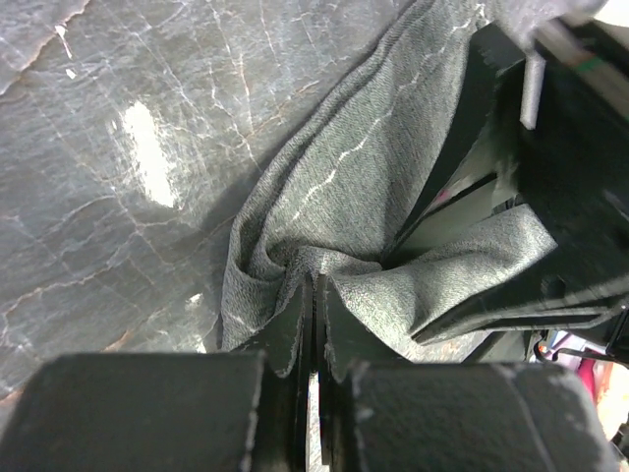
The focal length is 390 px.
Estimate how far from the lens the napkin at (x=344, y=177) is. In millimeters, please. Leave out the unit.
172
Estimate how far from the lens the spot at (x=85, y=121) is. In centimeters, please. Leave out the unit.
10.2
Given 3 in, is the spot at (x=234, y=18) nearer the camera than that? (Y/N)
N
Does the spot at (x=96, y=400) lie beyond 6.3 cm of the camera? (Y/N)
N
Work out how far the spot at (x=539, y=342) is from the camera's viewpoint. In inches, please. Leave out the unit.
18.8
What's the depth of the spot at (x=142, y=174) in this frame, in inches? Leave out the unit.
4.6
